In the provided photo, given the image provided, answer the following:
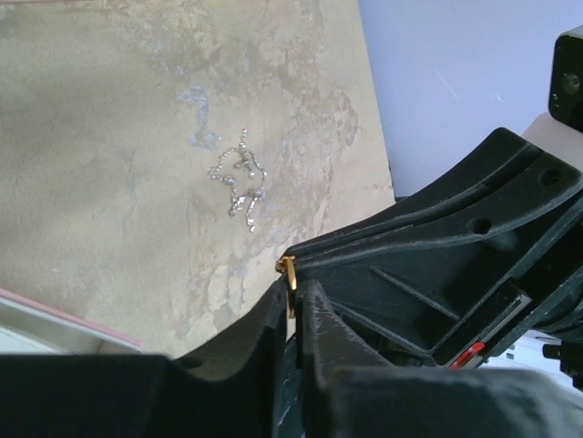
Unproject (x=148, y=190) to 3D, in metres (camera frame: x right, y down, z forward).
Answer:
(-0.113, -0.023, 0.320)

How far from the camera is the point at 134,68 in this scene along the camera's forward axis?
0.308 m

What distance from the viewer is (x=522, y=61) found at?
0.516 metres

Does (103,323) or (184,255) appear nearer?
(103,323)

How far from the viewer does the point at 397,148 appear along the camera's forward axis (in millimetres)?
688

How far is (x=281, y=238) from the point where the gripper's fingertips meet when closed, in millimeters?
298

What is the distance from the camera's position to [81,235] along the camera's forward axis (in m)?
0.282

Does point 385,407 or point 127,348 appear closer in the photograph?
point 385,407

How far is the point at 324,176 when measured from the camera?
0.510 meters

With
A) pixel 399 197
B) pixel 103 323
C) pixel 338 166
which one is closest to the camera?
pixel 103 323

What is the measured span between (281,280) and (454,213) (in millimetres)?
77

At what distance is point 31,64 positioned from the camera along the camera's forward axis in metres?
0.256

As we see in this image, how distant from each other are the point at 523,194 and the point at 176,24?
0.307 meters

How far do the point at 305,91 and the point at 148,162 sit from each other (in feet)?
0.760

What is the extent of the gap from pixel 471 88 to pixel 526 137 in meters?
0.448

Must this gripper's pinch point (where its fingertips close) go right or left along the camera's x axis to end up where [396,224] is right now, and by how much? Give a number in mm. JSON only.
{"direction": "right", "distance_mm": 42}

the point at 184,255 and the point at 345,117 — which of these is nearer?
the point at 184,255

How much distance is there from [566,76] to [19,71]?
11.89 inches

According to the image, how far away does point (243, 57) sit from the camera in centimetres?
39.7

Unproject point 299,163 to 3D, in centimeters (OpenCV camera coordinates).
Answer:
(1.0, -6.5, 46.8)

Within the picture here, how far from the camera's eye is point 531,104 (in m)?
0.531

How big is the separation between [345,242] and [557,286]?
9.0 cm

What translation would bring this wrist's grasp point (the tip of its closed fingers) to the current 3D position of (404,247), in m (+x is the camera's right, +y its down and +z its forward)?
(0.042, -0.015, 0.004)

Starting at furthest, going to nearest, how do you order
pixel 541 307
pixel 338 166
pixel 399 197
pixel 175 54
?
pixel 399 197 → pixel 338 166 → pixel 175 54 → pixel 541 307

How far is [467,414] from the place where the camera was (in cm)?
3.0

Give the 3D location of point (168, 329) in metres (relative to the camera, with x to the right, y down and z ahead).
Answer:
(-0.103, 0.093, 0.336)

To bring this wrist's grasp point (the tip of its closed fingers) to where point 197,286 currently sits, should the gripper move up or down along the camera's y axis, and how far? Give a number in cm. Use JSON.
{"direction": "down", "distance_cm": 3.4}
